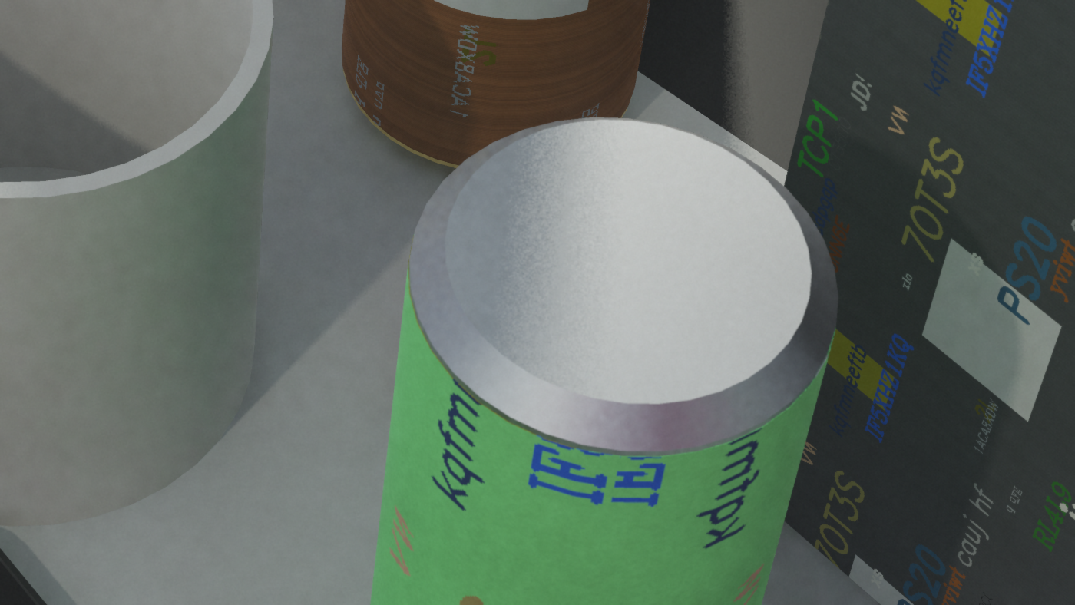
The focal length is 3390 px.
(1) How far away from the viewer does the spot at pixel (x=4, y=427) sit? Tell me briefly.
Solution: 520 millimeters from the camera.
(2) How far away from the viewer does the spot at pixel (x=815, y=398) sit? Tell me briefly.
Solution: 418 millimeters from the camera.
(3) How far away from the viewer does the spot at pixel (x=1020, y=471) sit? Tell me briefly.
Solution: 500 millimeters from the camera.
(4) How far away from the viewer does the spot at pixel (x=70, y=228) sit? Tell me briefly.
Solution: 486 millimeters from the camera.
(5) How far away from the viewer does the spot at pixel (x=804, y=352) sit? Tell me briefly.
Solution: 408 millimeters from the camera.
